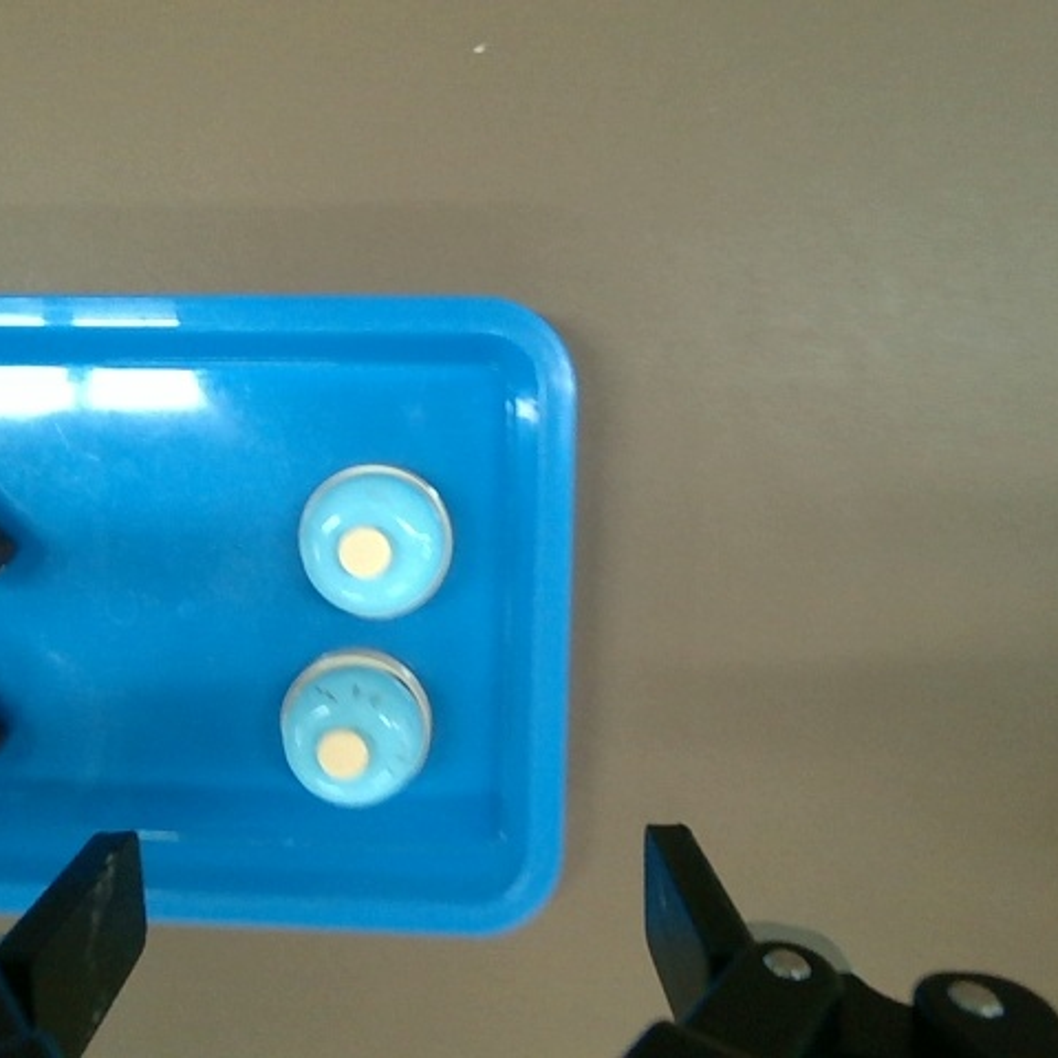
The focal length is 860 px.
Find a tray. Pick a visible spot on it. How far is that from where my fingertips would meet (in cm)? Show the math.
Where the fingertips would meet: at (394, 843), depth: about 16.4 cm
Tray: at (543, 552), depth: about 33.9 cm
Ahead = object depth - fingertip depth = 33.9 - 16.4 = 17.5 cm
Right of the fingertips: about 4.8 cm
Down from the fingertips: about -5.2 cm
Straight-line distance = sqrt(ahead^2 + right^2 + down^2) = sqrt(17.5^2 + 4.8^2 + (-5.2)^2) = 18.9 cm
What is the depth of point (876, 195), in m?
0.345
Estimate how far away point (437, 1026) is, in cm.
40.0
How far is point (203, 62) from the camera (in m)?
0.352
